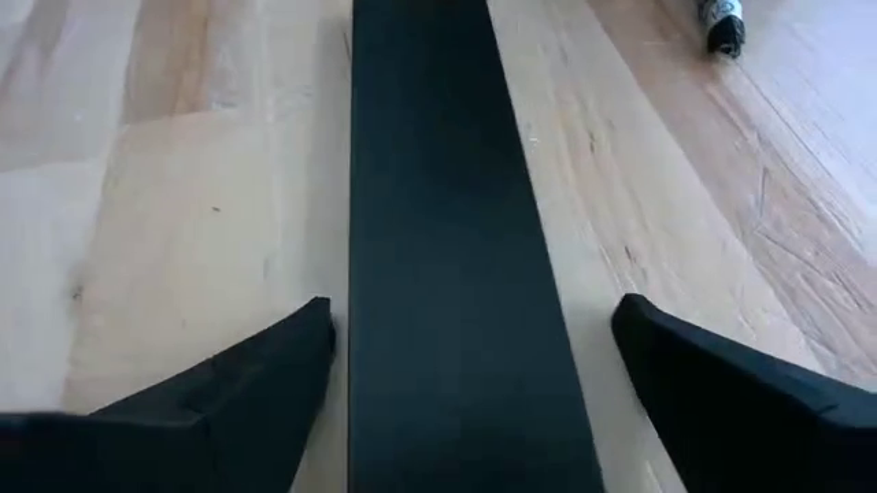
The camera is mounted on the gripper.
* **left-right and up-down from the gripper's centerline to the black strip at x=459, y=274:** left: 0.006 meters; up: 0.017 meters
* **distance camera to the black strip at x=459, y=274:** 0.095 meters
